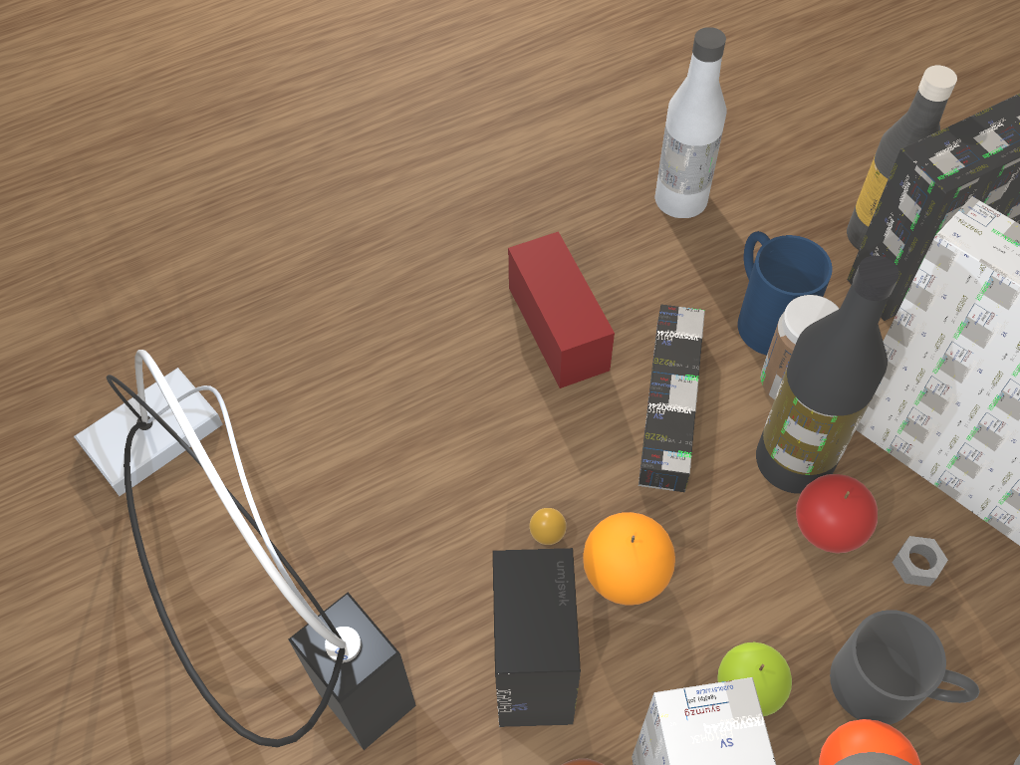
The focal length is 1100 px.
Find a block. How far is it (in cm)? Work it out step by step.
Location: (560, 310)
Edges: (528, 242), (594, 376)
Apparent size = sqrt((594 - 528)^2 + (376 - 242)^2) = 149 px
Real size ≈ 15.4 cm
Distance from the camera = focal length * real size / apparent size = 1100 * 15.4 / 149 = 113.7 cm
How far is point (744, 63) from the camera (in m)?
1.371
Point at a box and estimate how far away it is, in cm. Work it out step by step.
Location: (535, 637)
Edges: (494, 638), (577, 636)
Apparent size = sqrt((577 - 494)^2 + (638 - 636)^2) = 83 px
Real size ≈ 6.3 cm
Distance from the camera = focal length * real size / apparent size = 1100 * 6.3 / 83 = 83.5 cm
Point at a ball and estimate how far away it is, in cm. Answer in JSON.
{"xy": [548, 526], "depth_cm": 101.1}
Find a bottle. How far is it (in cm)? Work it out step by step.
Location: (693, 130)
Edges: (667, 117), (722, 128)
Apparent size = sqrt((722 - 667)^2 + (128 - 117)^2) = 56 px
Real size ≈ 5.8 cm
Distance from the camera = focal length * real size / apparent size = 1100 * 5.8 / 56 = 113.9 cm
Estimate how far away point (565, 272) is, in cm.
111.8
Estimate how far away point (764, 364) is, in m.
1.108
